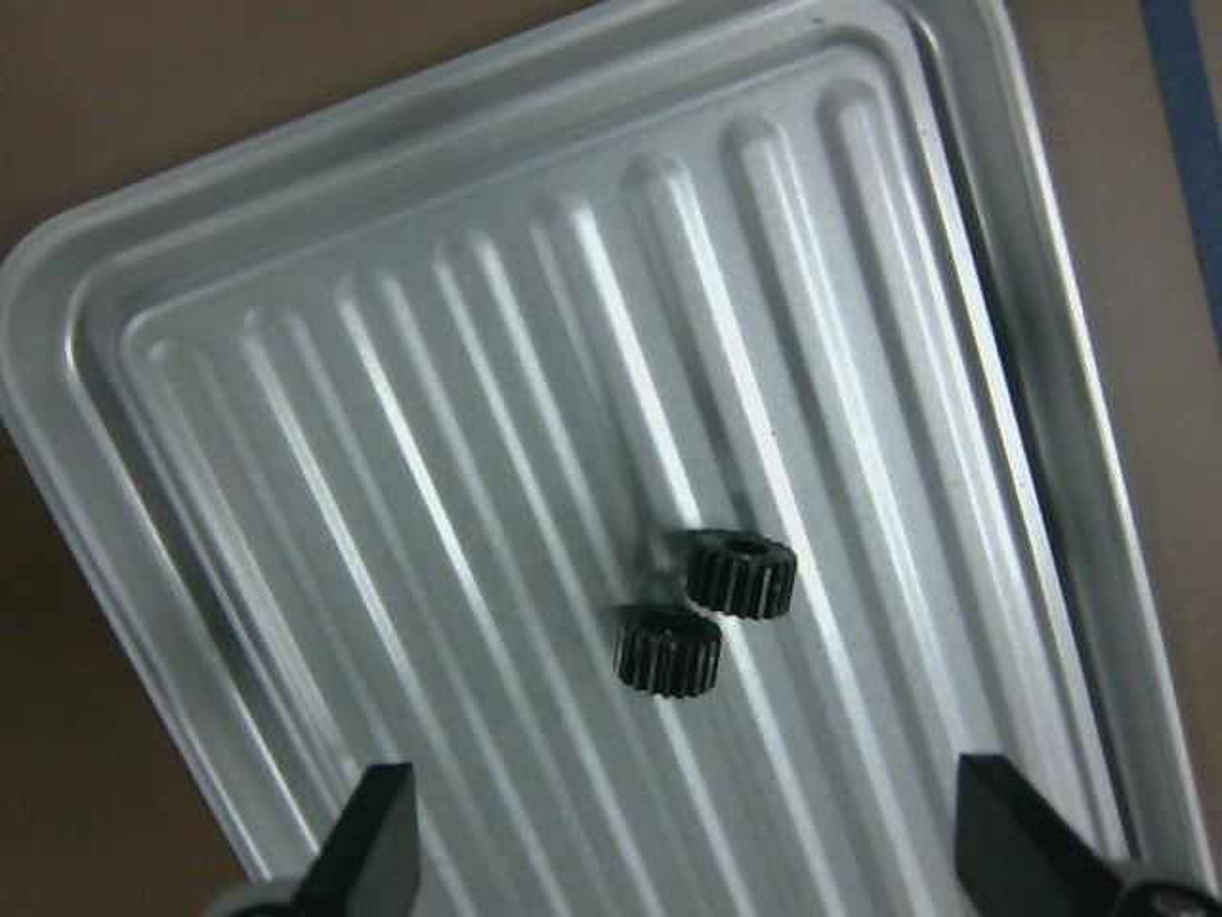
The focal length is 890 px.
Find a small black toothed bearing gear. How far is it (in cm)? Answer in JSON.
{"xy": [739, 574], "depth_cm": 17.5}
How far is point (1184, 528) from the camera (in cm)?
20.2
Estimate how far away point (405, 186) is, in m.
0.175
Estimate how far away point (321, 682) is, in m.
0.195
